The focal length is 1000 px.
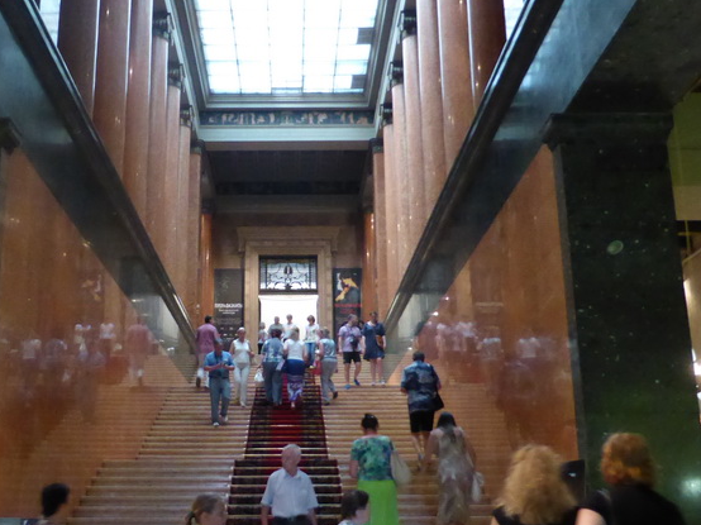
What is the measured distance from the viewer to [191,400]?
620 inches

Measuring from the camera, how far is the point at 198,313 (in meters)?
27.0

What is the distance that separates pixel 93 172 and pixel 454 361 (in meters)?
5.09

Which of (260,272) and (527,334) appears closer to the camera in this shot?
(527,334)

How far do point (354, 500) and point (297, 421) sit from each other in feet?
27.1

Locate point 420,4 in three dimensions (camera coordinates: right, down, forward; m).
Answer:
(1.21, -4.48, 17.35)

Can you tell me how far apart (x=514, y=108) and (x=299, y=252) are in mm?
23859

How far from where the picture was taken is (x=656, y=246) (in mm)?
7778

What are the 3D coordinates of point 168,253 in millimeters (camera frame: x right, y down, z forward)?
(-3642, -178, 19737)

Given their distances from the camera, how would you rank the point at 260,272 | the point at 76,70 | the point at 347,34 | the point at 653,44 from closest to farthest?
the point at 653,44
the point at 76,70
the point at 347,34
the point at 260,272

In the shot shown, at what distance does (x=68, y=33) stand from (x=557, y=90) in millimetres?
5796

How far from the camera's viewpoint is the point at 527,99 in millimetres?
9027

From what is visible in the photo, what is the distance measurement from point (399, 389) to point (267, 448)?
14.3ft

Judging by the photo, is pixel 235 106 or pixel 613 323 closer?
pixel 613 323

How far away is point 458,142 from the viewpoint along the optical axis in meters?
13.0

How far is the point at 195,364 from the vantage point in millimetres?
20740

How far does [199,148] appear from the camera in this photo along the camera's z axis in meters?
25.6

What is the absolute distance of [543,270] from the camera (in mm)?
8377

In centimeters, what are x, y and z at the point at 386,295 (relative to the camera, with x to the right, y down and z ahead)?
(84, 78, 2372)

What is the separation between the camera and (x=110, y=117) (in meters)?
13.2

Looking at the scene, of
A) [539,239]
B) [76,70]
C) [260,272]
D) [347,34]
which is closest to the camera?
[539,239]

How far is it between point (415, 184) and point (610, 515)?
48.9 ft

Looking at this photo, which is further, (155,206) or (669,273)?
(155,206)
